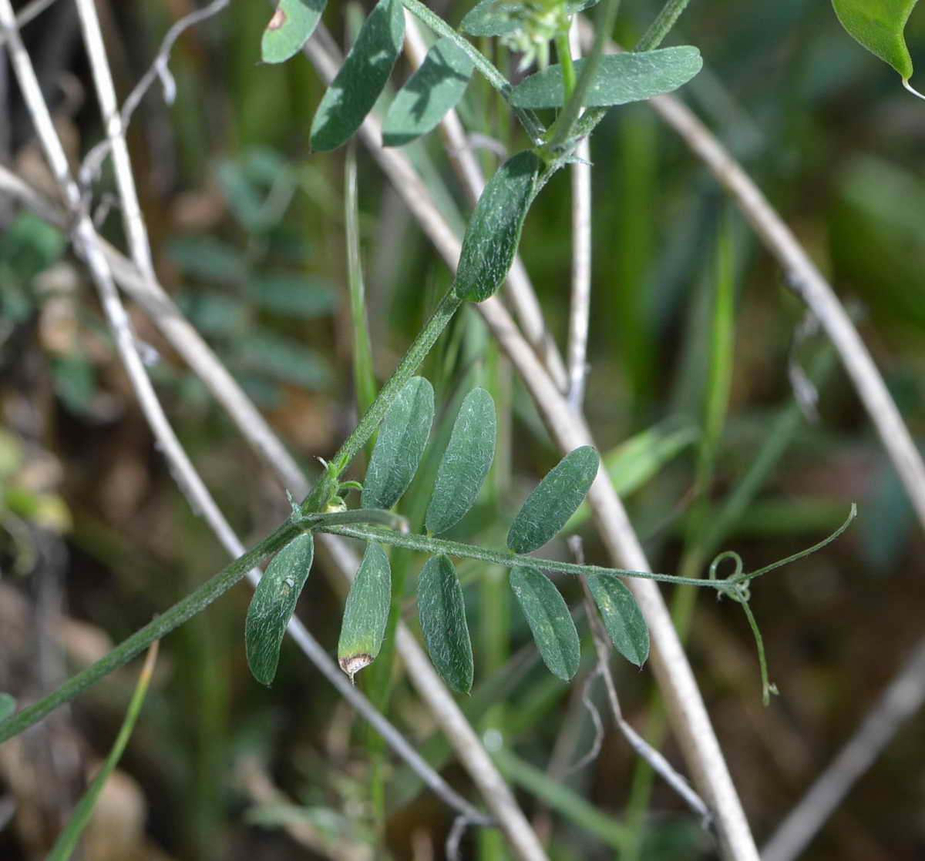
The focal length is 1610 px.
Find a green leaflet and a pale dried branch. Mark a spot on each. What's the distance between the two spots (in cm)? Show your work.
Green leaflet: pixel (614, 78), depth ≈ 12.6 cm
Pale dried branch: pixel (581, 264), depth ≈ 18.5 cm
Difference in the image plane ≈ 0.9 cm
Depth difference = 18.5 - 12.6 = 5.9 cm
Distance = √(difference in the image plane² + depth difference²) = √(0.9² + 5.9²) = 6.0 cm
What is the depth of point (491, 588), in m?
0.21
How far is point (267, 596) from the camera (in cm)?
12.8
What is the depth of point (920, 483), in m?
0.20
